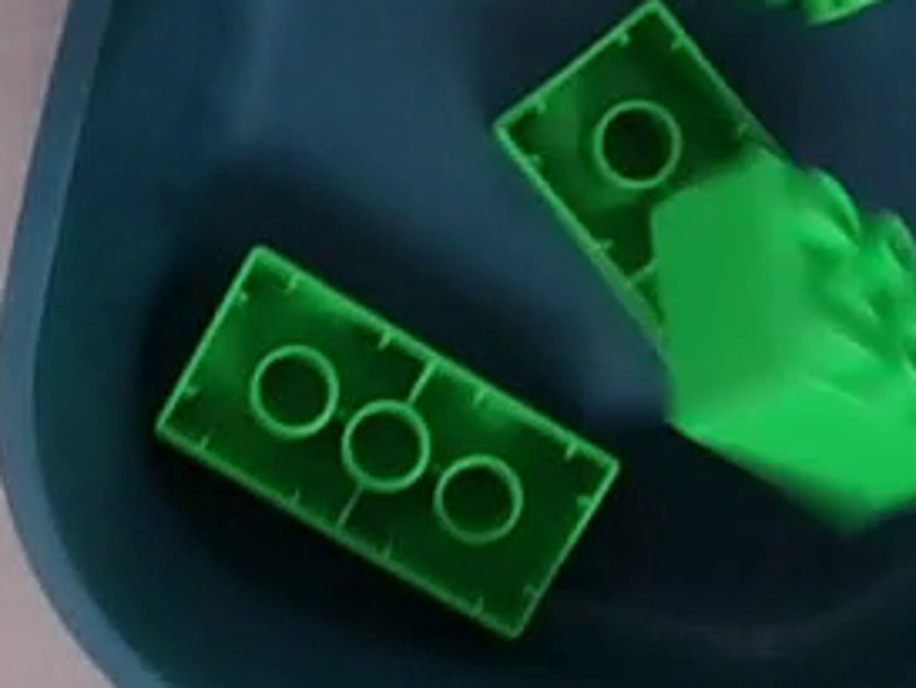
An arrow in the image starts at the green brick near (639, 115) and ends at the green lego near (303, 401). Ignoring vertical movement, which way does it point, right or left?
Left
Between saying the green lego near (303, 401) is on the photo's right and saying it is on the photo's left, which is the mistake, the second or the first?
The first
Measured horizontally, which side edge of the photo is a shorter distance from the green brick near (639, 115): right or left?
Right
